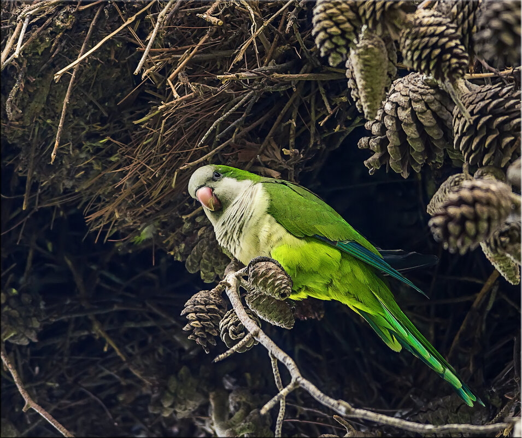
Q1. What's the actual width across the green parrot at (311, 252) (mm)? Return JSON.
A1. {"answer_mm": 81}

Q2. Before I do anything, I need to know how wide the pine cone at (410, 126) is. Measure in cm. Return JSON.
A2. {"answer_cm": 5.6}

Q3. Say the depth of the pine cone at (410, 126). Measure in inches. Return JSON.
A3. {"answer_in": 22.2}

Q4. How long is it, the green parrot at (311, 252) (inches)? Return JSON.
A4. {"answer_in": 12.2}

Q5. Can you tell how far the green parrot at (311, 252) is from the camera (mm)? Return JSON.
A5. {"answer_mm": 641}

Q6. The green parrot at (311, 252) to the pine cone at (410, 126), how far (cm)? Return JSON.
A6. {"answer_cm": 13.9}

